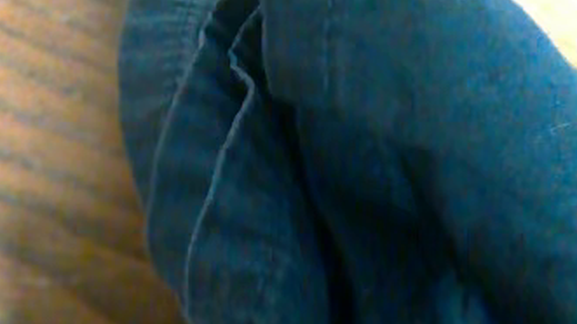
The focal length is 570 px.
- distance from the spot at pixel (4, 204) to the spot at pixel (403, 110)?
1) 378 mm 2) 102 mm 3) 53 mm 4) 196 mm
- 2)
- Kindly provide the distance between the spot at pixel (506, 39) and the spot at pixel (142, 44).
1) 89 mm 2) 179 mm
- 1)
- Of the spot at pixel (506, 39) and the spot at pixel (46, 133), is the latter farther from the camera?
1) No 2) Yes
- 2)
- What's the camera depth reading for the spot at pixel (4, 204)?
1) 71 mm 2) 145 mm
- 2)
- what depth is the spot at pixel (142, 121) at
1) 143 mm 2) 514 mm 3) 271 mm
- 1)
- Guess how far the spot at pixel (403, 110) is from the lens.
1) 125 mm 2) 228 mm
- 1)
- Give the 3D distance separating the spot at pixel (61, 53) and the spot at pixel (142, 121).
1) 35 mm 2) 17 mm 3) 8 mm
- 1)
